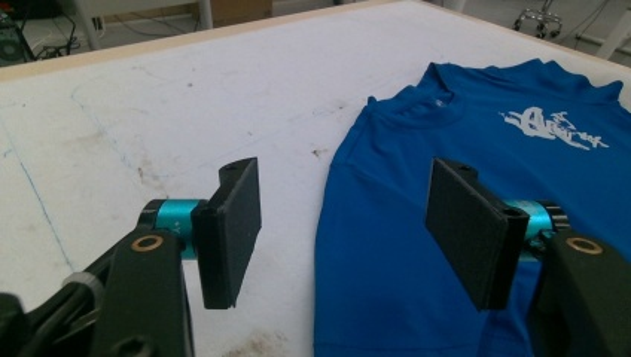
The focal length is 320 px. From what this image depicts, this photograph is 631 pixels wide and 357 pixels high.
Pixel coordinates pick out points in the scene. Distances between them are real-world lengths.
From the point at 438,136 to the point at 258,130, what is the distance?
0.517 feet

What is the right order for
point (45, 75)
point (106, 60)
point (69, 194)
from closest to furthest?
point (69, 194) < point (45, 75) < point (106, 60)

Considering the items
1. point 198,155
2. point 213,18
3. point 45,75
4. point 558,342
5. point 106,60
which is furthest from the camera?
point 213,18

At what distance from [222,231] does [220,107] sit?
23.7 centimetres

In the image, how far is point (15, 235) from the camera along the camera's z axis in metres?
0.18

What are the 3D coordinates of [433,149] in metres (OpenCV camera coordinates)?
(0.100, -0.025, 0.272)

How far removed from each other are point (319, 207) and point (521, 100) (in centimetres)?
28.6

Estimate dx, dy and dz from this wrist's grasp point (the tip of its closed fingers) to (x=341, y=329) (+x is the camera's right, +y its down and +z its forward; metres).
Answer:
(0.003, 0.073, 0.047)

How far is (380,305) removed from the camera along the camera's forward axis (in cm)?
17.0

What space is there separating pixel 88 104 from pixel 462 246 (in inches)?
12.33

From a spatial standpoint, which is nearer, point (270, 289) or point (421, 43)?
point (270, 289)

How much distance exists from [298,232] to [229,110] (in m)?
0.15

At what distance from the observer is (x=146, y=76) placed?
1.056 ft

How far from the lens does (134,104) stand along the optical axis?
28.4cm

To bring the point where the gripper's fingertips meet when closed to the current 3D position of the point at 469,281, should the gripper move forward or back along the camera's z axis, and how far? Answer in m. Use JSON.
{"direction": "back", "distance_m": 0.024}

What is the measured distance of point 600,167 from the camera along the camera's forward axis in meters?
0.28

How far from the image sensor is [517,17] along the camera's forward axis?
289.0cm

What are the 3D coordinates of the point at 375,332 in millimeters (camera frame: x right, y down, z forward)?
(30, 76, 160)

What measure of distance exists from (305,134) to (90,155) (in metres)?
0.16

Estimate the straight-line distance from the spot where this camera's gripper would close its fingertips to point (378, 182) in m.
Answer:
0.13

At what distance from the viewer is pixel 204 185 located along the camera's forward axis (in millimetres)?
222

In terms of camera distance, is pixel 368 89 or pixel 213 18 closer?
pixel 368 89

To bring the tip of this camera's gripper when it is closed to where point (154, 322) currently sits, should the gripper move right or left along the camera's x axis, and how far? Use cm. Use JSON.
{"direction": "left", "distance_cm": 3.5}

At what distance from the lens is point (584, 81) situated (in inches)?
15.55

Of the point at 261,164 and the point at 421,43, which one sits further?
the point at 421,43

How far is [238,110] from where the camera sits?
29.2cm

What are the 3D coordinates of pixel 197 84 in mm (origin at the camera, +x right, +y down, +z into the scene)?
(-118, -94, 320)
